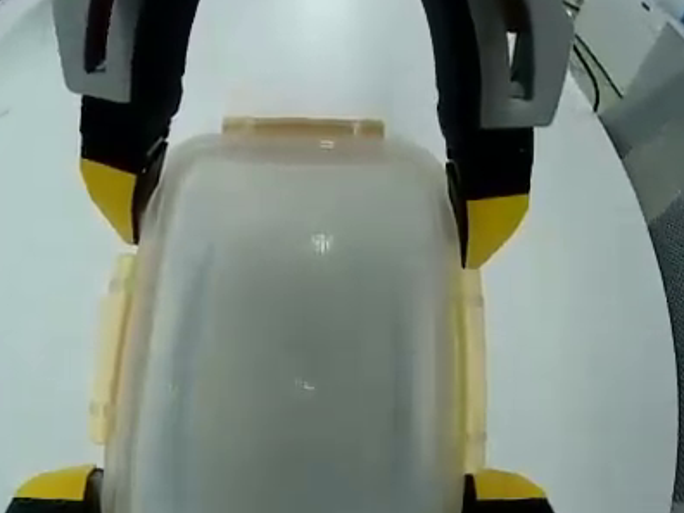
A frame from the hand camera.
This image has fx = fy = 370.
In this picture, how far from the camera is the spot at (266, 28)? -> The camera is 10.9 in from the spot at (266, 28).
When you look at this picture and think about how far things are from the camera, which would you say is nearer, the spot at (221, 353) or the spot at (346, 218)? -> The spot at (221, 353) is nearer the lens.
how far away is the spot at (481, 215) from the camera in this shot -> Roughly 4.2 in.
How much distance separates the camera from the spot at (310, 225)? -> Its depth is about 6.1 in.
Could you work out the distance between the spot at (481, 215) and the spot at (132, 354)? -> About 5.4 in, straight-line.
What distance separates the spot at (266, 28) from the spot at (221, 353)? -> Best guess: 11.2 in.
